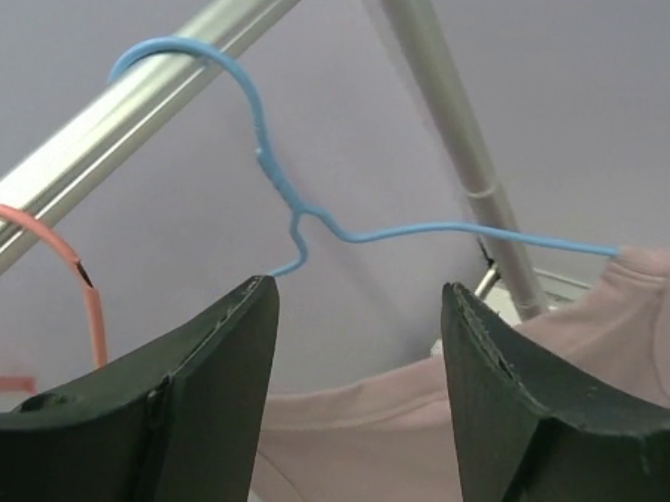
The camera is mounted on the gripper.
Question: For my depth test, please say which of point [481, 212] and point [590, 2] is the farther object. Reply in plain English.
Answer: Of point [481, 212] and point [590, 2], the more distant from the viewpoint is point [590, 2].

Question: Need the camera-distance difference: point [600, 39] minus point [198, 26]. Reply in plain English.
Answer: Along the viewing axis, point [600, 39] lies beyond point [198, 26] by 22.7 centimeters.

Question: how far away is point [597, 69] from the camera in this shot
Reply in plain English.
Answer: Point [597, 69] sits 43.7 centimeters from the camera.

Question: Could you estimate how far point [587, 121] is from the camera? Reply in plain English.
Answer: From the viewpoint of this photo, point [587, 121] is 48.7 centimeters away.

